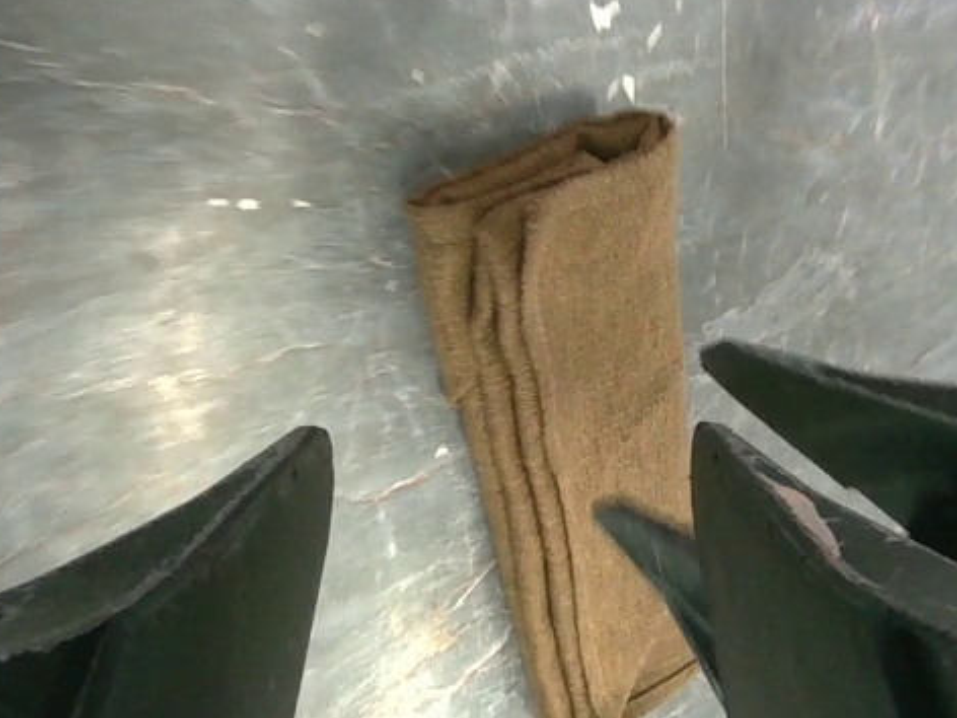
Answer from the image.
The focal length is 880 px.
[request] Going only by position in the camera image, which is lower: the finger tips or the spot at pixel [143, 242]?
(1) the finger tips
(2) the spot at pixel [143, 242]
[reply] 1
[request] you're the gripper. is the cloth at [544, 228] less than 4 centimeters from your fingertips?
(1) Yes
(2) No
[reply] 2
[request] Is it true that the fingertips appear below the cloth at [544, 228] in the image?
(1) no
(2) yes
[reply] 2
